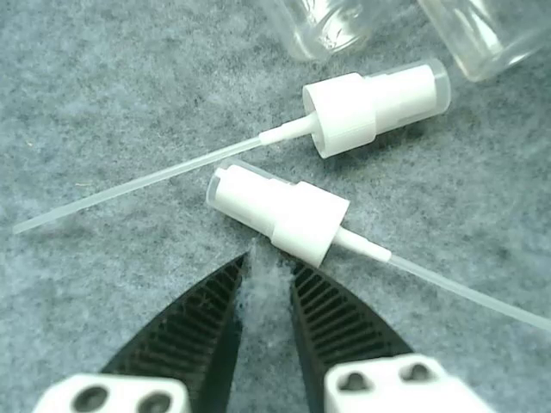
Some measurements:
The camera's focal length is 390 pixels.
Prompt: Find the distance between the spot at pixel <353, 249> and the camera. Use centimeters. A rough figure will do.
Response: 12

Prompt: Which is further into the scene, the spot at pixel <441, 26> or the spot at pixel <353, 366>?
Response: spot at pixel <441, 26>

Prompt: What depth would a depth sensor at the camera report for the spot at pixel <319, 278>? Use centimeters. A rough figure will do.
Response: 11

